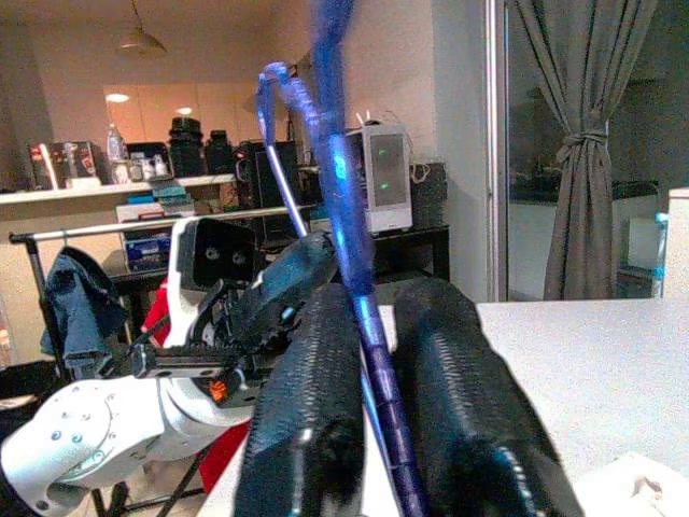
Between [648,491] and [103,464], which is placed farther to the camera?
[648,491]

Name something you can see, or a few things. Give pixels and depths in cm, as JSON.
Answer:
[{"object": "blue bar", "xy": [355, 270], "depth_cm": 8.0}]

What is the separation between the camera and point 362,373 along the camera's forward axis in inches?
2.76

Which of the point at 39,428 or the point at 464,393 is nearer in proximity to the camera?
the point at 464,393

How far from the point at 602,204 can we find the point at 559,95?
0.370 m

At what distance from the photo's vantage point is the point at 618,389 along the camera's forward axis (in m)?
0.568

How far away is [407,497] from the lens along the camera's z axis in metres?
0.068

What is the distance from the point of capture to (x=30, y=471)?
0.243 metres

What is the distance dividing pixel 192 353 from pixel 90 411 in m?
0.108

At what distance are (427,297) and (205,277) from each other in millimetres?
189

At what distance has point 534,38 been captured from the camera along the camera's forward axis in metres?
1.349

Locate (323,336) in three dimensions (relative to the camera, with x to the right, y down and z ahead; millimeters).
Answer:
(-3, 14, 73)

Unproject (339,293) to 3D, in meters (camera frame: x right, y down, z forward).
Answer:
(-0.001, 0.008, 0.088)

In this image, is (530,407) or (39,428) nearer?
(530,407)

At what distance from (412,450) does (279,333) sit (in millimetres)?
129

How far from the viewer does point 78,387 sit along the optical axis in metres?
0.260

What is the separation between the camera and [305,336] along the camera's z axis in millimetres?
75

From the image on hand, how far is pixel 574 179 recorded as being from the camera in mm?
1417
